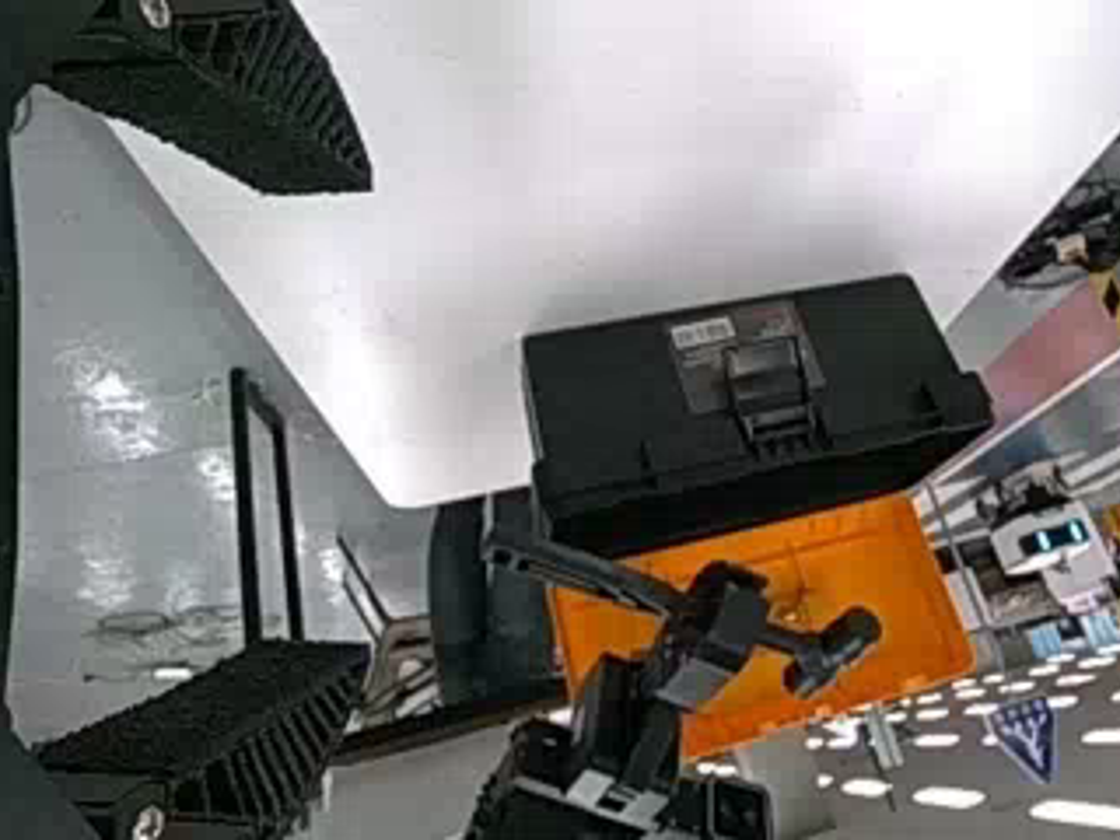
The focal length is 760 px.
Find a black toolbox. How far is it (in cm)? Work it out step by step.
Location: (754, 411)
Endpoints: (535, 453), (977, 378)
Apparent span = √((977 - 535)² + (453 - 378)²) = 448 px
Physical span ≈ 34.0 cm
Distance from the camera = focal length × physical span / apparent span = 760 × 34.0 / 448 = 57.7 cm
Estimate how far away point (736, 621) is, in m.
0.375
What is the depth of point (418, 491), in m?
0.809
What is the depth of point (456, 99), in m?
0.357
